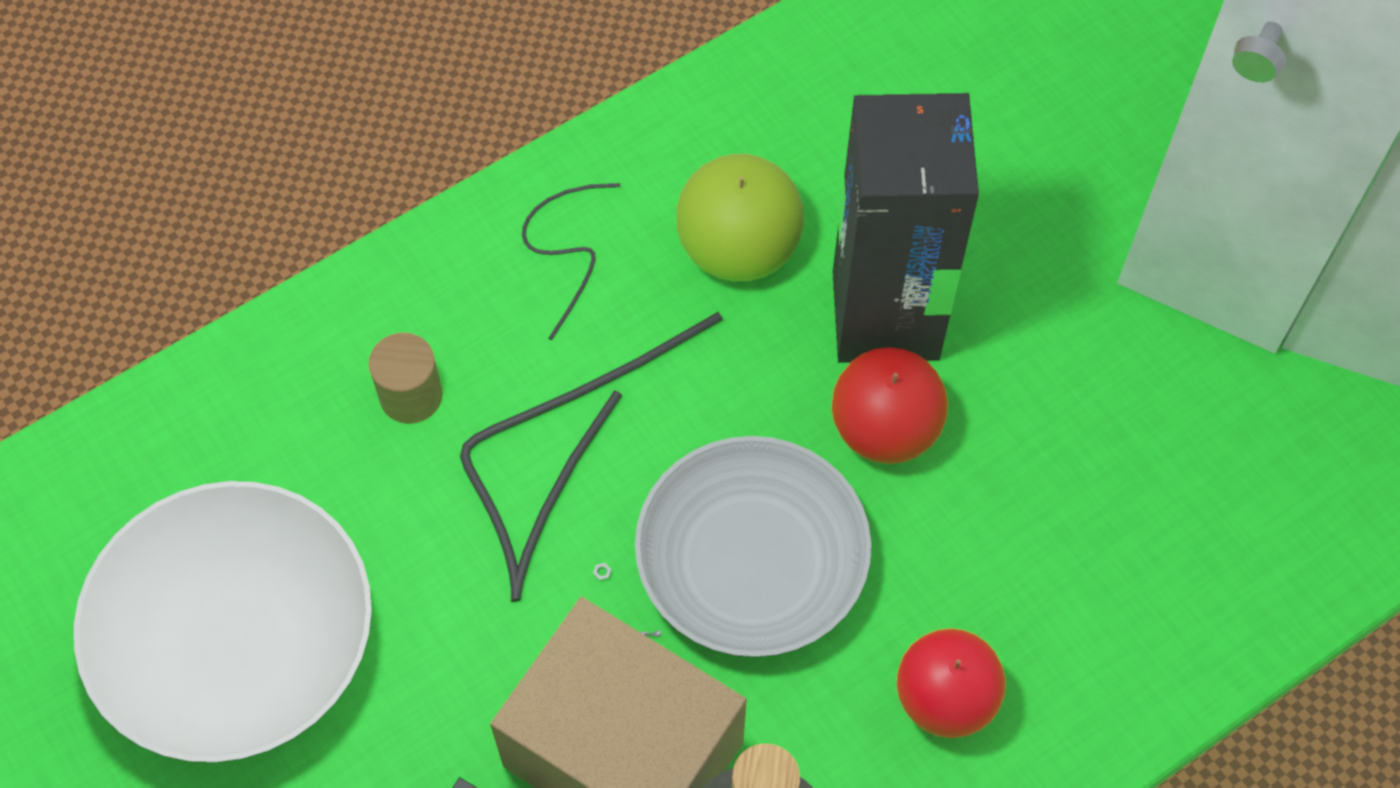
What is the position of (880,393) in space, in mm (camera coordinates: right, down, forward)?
(110, 0, 1272)

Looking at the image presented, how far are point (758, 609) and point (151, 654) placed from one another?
0.369 metres

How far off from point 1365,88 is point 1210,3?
39.5 centimetres

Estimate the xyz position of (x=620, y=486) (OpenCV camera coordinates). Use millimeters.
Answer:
(-50, 59, 1317)

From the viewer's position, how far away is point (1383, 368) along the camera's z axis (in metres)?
1.337

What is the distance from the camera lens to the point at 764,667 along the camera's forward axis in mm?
1265

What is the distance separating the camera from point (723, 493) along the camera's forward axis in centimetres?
130.7

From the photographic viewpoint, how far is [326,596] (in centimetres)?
126.8

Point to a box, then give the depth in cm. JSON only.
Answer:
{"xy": [616, 712], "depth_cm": 116.1}

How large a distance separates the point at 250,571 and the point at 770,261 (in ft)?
1.249

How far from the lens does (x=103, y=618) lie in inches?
48.85

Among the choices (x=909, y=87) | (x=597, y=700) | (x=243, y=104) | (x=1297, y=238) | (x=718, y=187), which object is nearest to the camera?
(x=597, y=700)

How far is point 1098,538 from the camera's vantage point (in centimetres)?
130.2

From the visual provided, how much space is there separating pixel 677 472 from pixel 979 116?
350 millimetres

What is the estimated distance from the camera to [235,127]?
2444 millimetres

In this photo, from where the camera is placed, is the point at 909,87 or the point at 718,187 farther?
the point at 909,87

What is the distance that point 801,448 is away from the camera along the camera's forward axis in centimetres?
129.4

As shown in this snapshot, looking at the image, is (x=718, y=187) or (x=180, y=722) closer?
(x=180, y=722)
